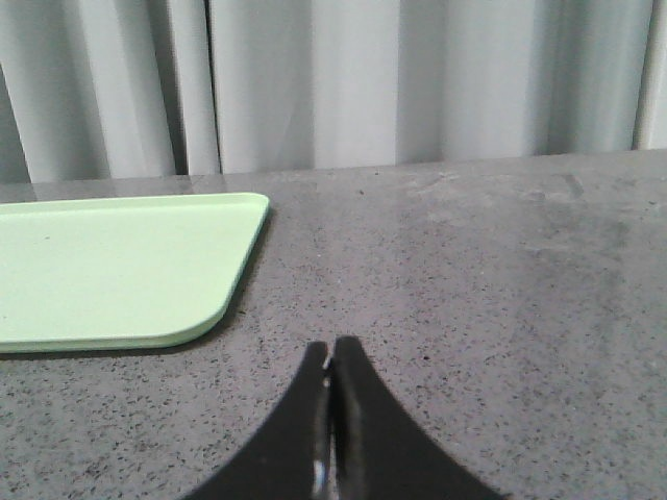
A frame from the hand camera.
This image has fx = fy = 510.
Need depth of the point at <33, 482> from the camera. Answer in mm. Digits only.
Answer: 217
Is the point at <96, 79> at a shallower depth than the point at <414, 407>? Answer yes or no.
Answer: No
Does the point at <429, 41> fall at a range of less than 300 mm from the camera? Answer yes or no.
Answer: No
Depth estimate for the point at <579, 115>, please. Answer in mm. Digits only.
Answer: 647
